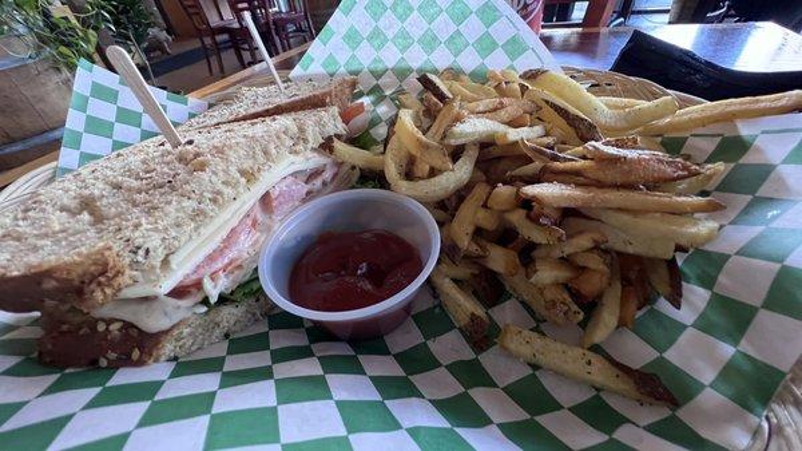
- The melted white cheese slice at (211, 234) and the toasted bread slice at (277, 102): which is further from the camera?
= toasted bread slice
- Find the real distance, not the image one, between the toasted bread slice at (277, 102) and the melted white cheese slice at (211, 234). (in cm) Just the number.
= 8.9
